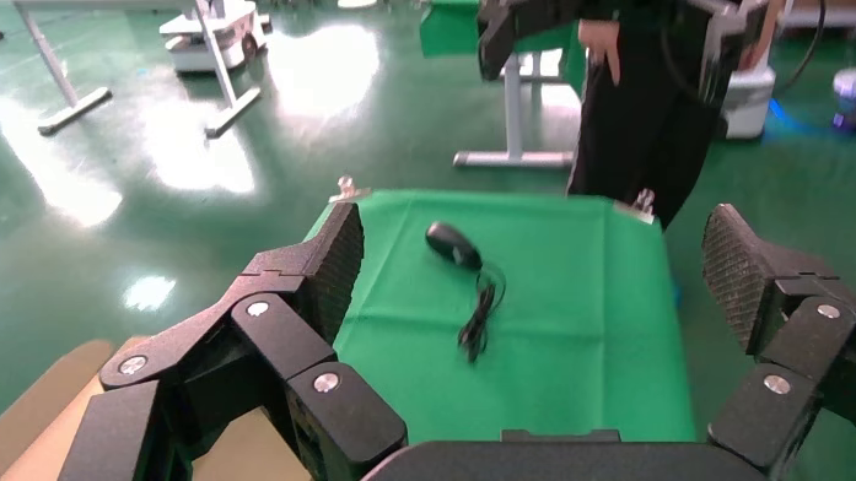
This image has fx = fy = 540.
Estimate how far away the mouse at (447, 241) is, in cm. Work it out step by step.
Physical size ≈ 9.9 cm
Opposite edges: (430, 226), (479, 269)
Size in pixels = √((479 - 430)² + (269 - 226)²) = 65 px
Distance from the camera = focal length · physical size / size in pixels = 540 · 9.9 / 65 = 82.2 cm
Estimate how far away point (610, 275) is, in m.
0.78
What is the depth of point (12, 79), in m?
3.35
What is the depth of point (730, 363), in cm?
144.7
